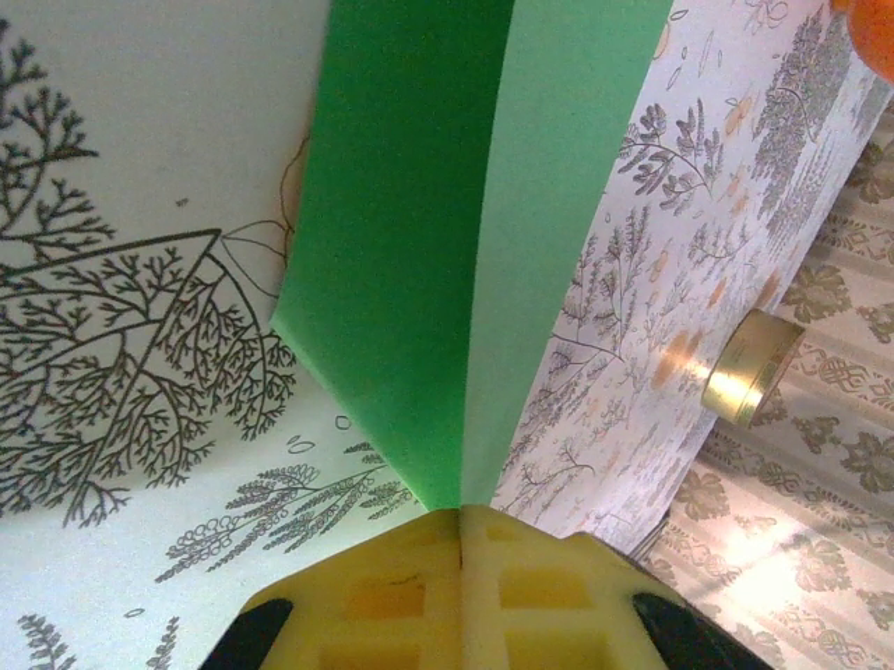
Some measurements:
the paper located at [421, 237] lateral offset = Left by 6 mm.
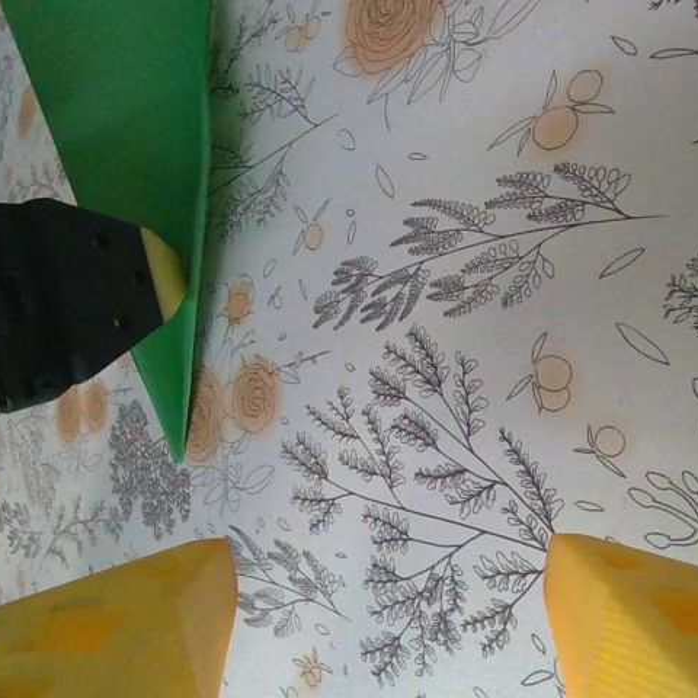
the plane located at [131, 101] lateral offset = Left by 101 mm.
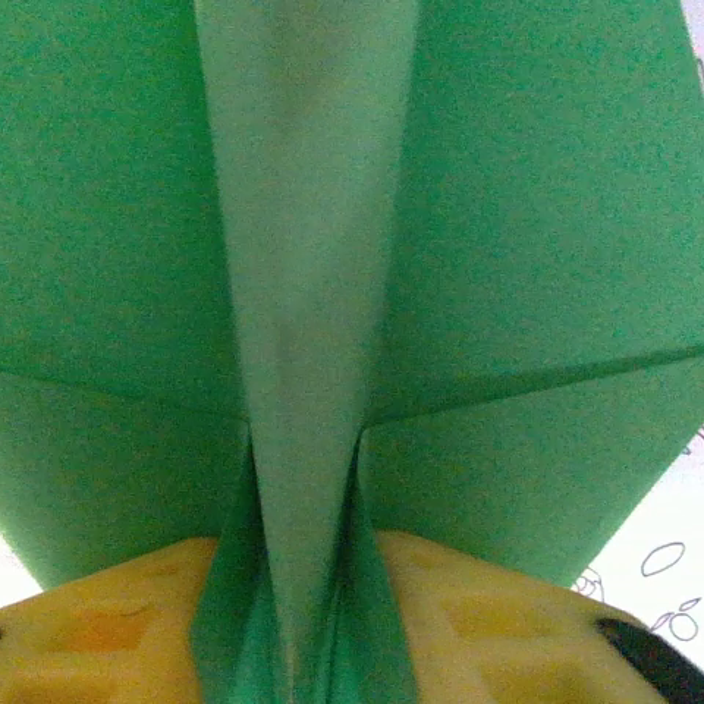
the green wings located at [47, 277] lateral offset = Left by 37 mm.
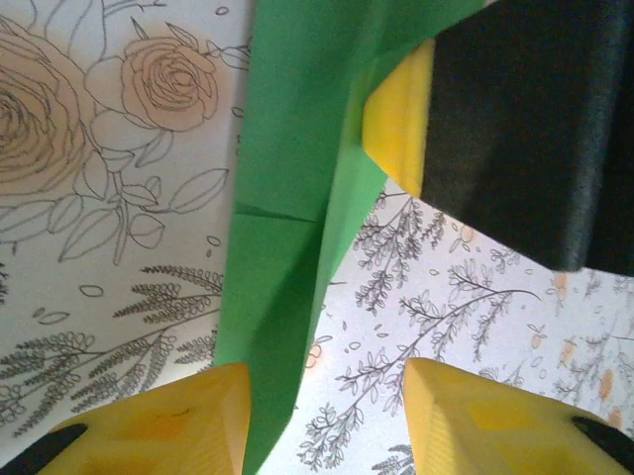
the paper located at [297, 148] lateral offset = Left by 9 mm.
